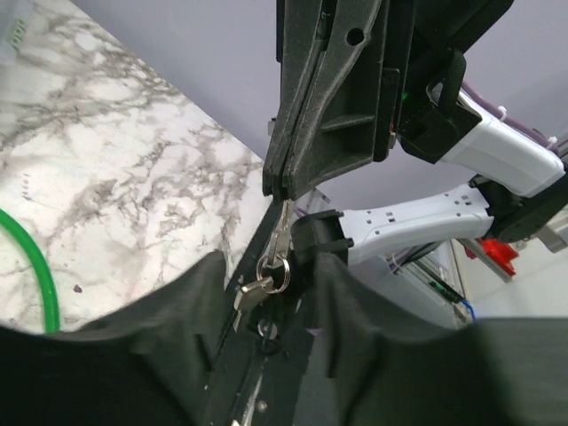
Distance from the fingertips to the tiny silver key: 34.5cm.
